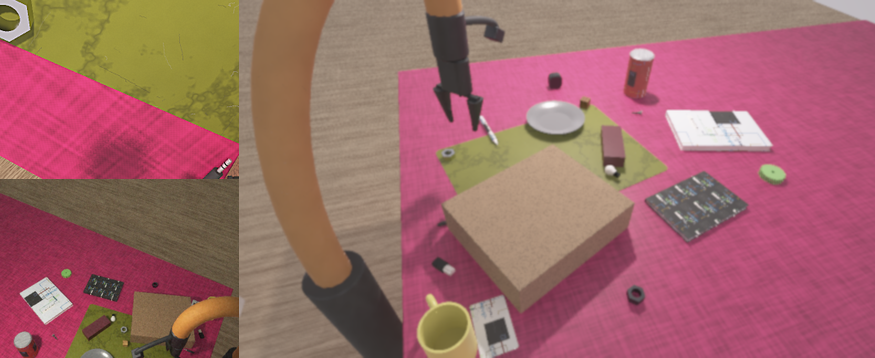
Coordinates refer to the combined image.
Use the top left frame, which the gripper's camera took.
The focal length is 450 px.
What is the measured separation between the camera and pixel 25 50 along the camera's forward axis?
28.0 centimetres

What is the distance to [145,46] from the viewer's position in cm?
27.7

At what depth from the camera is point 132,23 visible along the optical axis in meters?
0.268

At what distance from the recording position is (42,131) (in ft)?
1.043

